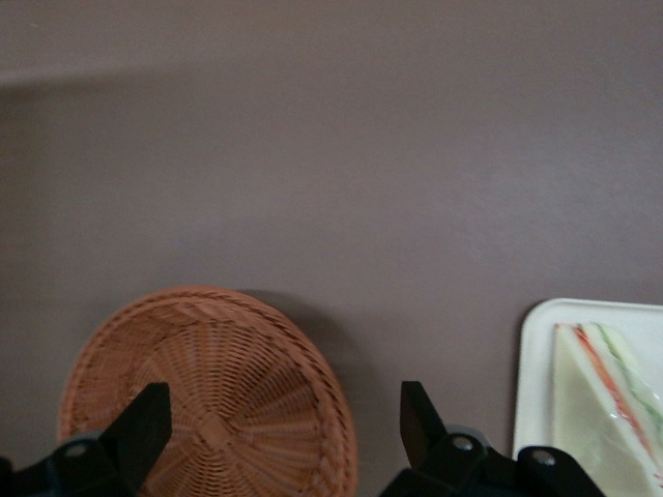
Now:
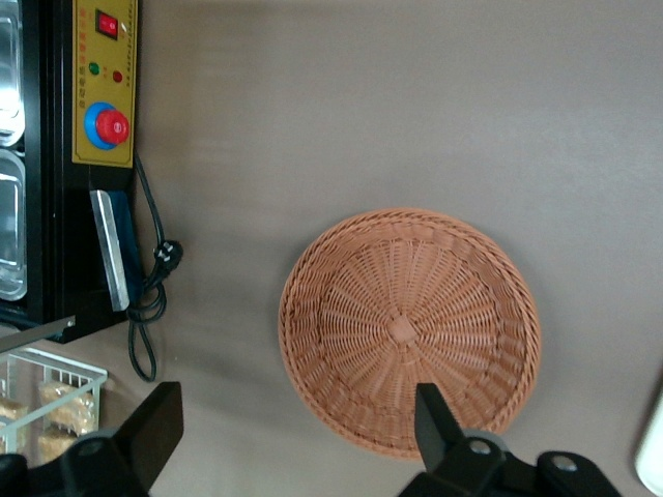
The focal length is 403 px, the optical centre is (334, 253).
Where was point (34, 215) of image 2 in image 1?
out of view
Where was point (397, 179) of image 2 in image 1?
[190, 253]
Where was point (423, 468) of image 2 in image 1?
on the gripper
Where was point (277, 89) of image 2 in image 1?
[58, 172]
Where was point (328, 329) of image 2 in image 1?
hidden
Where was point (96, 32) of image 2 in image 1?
out of view
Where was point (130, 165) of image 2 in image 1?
out of view
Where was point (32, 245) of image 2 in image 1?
out of view
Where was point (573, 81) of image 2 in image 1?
[347, 127]
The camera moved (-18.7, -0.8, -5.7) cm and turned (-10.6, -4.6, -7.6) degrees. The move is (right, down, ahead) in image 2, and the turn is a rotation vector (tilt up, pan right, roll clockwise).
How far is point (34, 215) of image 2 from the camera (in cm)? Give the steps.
In image 1: out of view, so can't triangulate
Depth: about 45.9 cm
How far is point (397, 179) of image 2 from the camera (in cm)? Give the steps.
In image 1: (190, 253)
Lens distortion: small
With the camera's turn undone = (190, 253) rotated by (10.6, 4.6, 7.6) degrees = (229, 162)
Parallax in x = 229 - 397 = -168 px
Pixels from centre = 229 - 334 = -105 px
Depth = (focal length * move right - pixels from centre * move ahead) / parallax = (403 * (-18.7) - (-105) * (-5.7)) / (-168) = (-7536.1 - 598.5) / (-168) = -8134.6 / (-168) = 48.4 cm
